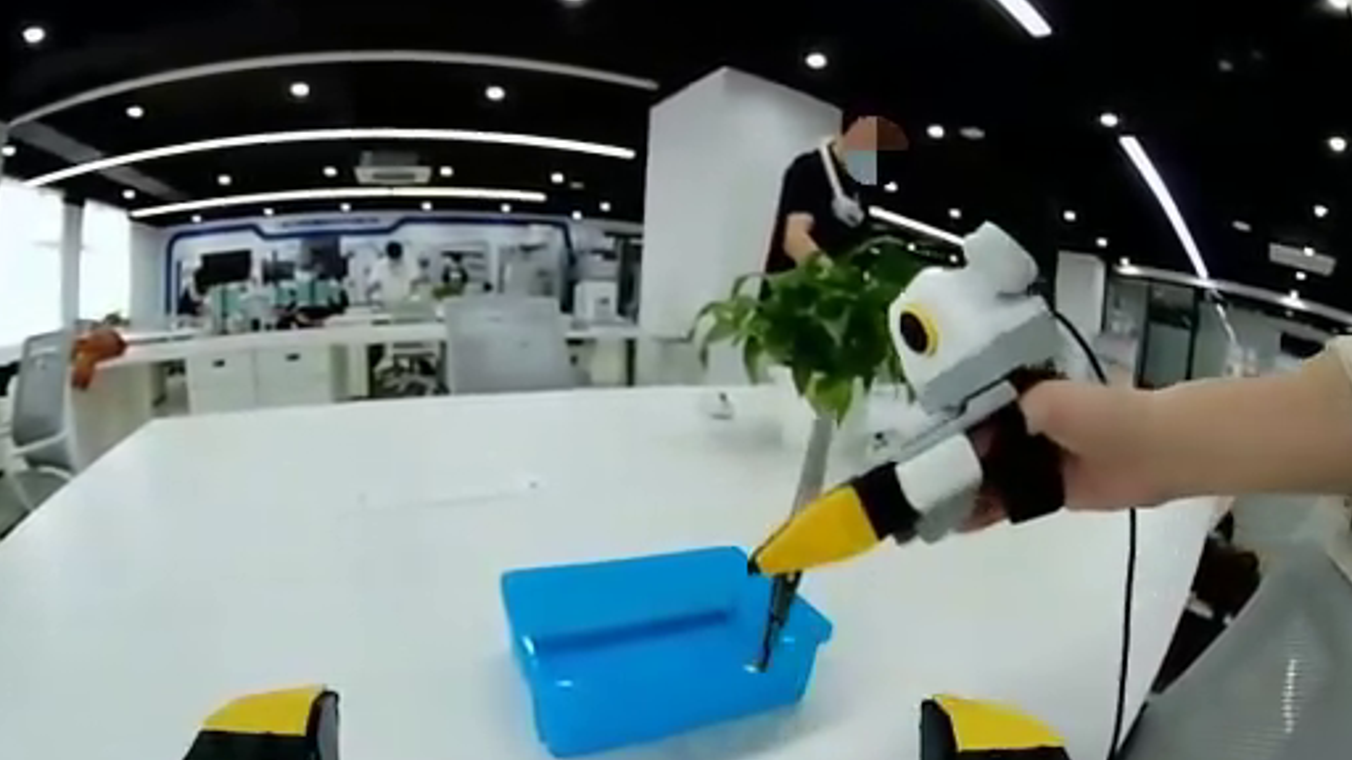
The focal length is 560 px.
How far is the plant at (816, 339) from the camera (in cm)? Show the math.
Physical size: about 22.3 cm
Edges: (797, 267), (839, 420)
Size in the image = sqrt((839 - 797)^2 + (420 - 267)^2) = 159 px
Distance = focal length * physical size / size in the image = 560 * 22.3 / 159 = 78.5 cm
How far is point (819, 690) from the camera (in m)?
0.303
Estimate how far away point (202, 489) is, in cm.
52.6
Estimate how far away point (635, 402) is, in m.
1.150
